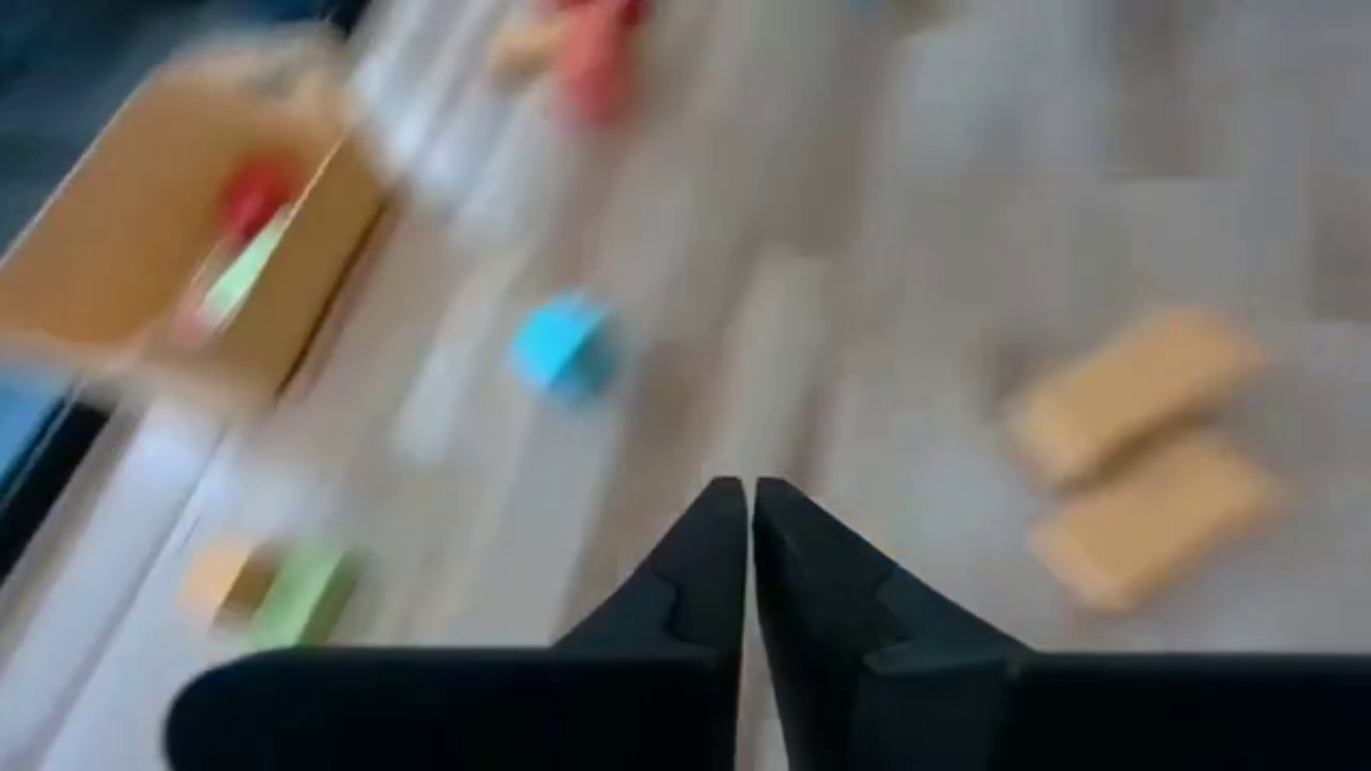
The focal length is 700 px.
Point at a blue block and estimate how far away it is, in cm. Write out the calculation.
Pixel: (560, 352)
Endpoints: (528, 321), (610, 376)
Size in the image = √((610 − 528)² + (376 − 321)²) = 99 px
Actual size ≈ 4.3 cm
Distance from the camera = focal length × actual size / size in the image = 700 × 4.3 / 99 = 30.4 cm
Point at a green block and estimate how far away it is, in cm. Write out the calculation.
Pixel: (296, 613)
Endpoints: (272, 586), (337, 619)
Size in the image = √((337 − 272)² + (619 − 586)²) = 73 px
Actual size ≈ 3.2 cm
Distance from the camera = focal length × actual size / size in the image = 700 × 3.2 / 73 = 30.7 cm
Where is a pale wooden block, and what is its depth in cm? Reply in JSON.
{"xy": [1187, 500], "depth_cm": 21.3}
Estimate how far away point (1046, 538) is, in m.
0.22
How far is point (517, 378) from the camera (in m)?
0.33
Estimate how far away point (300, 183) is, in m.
0.43
